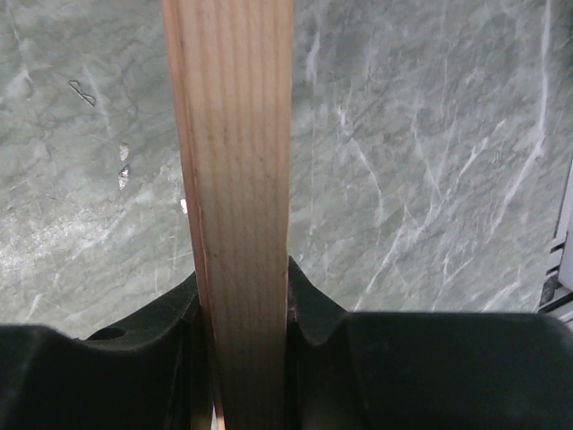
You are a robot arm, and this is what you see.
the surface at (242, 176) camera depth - 67 millimetres
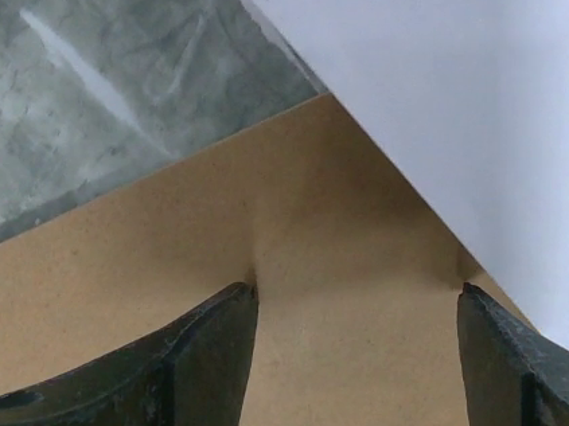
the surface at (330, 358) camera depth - 166 millimetres
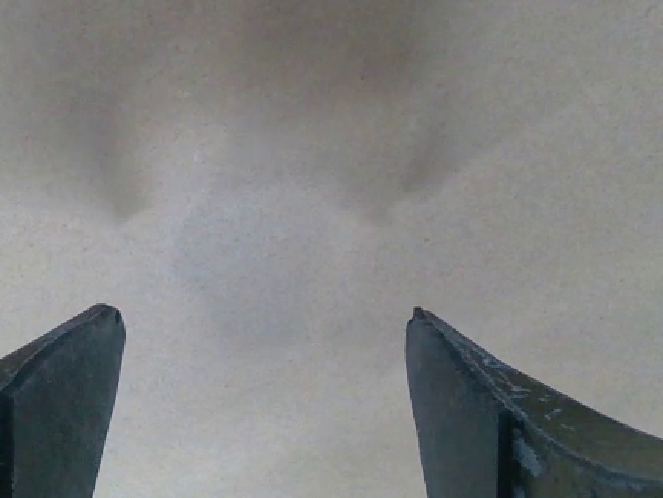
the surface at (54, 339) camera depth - 114 millimetres
